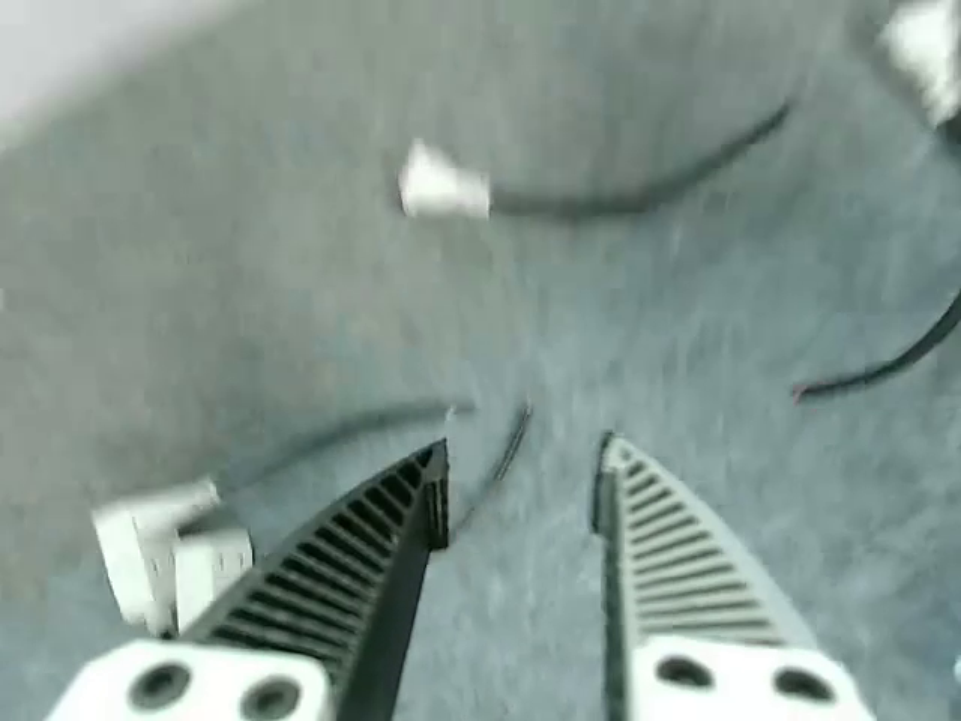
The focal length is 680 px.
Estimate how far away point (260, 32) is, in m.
0.35
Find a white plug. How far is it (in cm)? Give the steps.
Location: (436, 187)
Opposite edges: (400, 178), (487, 178)
Size in pixels = 487 − 400 = 87 px
Real size ≈ 3.9 cm
Distance = focal length × real size / size in pixels = 680 × 3.9 / 87 = 30.5 cm
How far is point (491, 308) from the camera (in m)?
0.29
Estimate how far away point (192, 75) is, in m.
0.36
